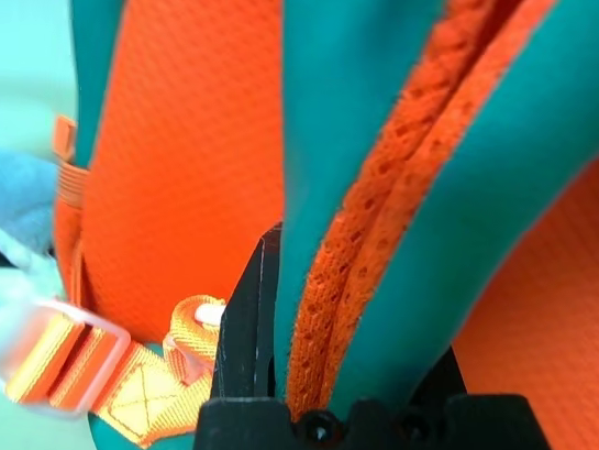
The teal-and-orange strap @ (379, 201) is at a depth of 2.6 in.
The spot at (250, 141) is farther from the camera than the spot at (261, 371) by 1.6 in.
The camera is separated from the spot at (142, 171) by 4.8 in.
The camera sees the spot at (522, 169) at a depth of 2.3 in.
The distance from the camera to the spot at (123, 91) comes out to 4.5 in.
From the look of it, the spot at (155, 394) is 5.3 in from the camera.
The vector from the teal-and-orange strap @ (379, 201) to the spot at (142, 171) has a length of 3.2 in.
Relative to the camera, the spot at (326, 286) sits at a depth of 2.8 in.
